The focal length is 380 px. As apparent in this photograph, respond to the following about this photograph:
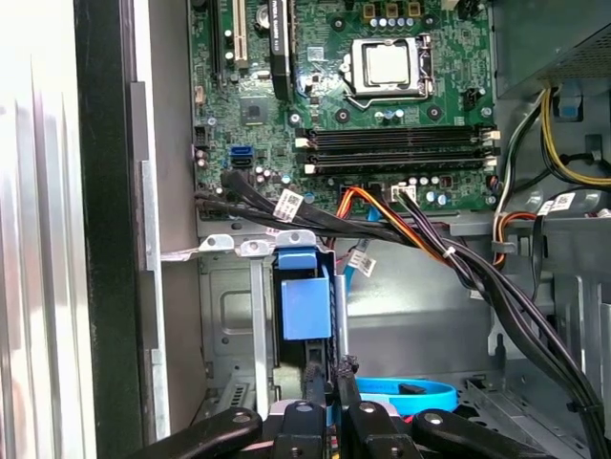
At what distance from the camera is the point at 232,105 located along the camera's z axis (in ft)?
0.991

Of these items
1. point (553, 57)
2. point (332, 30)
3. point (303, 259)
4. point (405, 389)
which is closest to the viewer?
point (303, 259)

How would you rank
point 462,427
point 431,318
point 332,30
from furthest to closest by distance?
point 431,318 > point 332,30 > point 462,427

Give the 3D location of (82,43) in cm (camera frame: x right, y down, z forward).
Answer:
(-8.6, -7.3, 14.4)

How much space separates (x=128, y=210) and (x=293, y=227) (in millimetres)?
116

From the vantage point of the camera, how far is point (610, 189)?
25.7 cm

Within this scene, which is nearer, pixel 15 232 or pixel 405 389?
pixel 405 389

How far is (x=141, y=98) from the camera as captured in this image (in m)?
0.150

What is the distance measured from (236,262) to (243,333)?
0.196 feet

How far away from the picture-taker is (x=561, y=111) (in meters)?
0.319

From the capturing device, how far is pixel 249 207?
251mm

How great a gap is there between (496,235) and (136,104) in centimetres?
26.6

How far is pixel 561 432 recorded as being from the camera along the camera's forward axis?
0.241 meters

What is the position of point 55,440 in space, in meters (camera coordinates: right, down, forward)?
(-0.214, 0.177, 0.320)

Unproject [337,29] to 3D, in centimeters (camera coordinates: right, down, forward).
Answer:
(2.6, -16.6, 30.4)

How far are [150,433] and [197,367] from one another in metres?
0.136

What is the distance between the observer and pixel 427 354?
0.326 metres

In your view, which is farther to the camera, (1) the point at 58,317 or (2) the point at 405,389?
(1) the point at 58,317

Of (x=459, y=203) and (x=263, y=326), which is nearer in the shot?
(x=263, y=326)

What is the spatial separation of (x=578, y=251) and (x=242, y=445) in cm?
22.4

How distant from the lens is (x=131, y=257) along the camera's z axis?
0.477ft

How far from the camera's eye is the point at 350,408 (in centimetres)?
11.1

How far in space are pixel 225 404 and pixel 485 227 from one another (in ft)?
0.816
